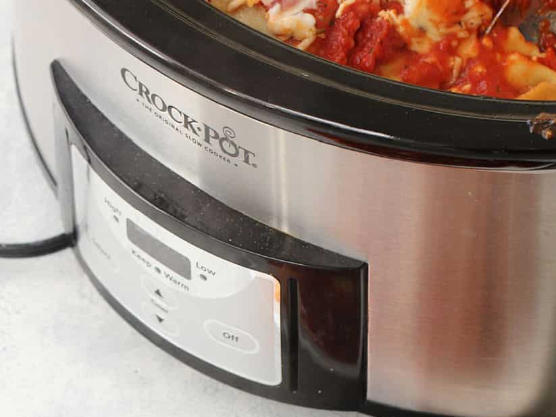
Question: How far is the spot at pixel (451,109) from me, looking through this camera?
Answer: about 0.730 m

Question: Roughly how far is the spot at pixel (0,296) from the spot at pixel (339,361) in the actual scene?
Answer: about 0.210 m

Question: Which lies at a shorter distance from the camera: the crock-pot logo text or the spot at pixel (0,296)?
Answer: the crock-pot logo text

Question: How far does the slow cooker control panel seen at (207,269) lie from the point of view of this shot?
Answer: about 0.827 m

